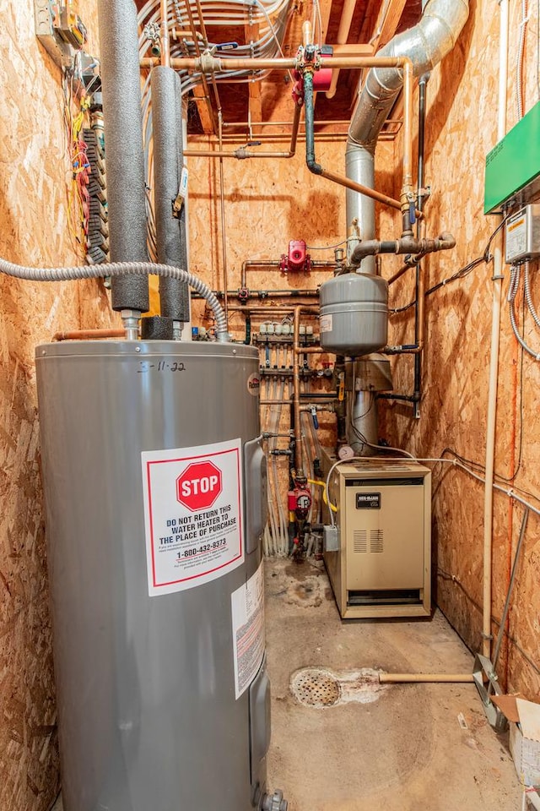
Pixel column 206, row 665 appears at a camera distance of 105 centimeters.
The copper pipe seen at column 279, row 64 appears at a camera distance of 201 centimeters.
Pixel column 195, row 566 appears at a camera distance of 101 centimeters.
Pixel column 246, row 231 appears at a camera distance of 280 centimeters.
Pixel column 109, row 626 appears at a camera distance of 100 centimeters.
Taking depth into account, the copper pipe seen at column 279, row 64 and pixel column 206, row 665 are 230 centimeters apart.
